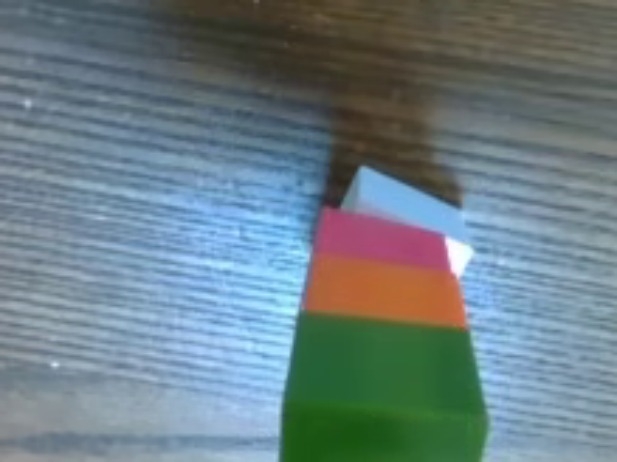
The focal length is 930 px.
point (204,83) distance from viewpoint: 20.7cm.
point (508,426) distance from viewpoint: 22.9cm.
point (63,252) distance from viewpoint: 22.1cm.
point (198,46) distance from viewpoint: 20.5cm.
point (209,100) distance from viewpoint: 20.8cm.
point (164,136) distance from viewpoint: 21.1cm.
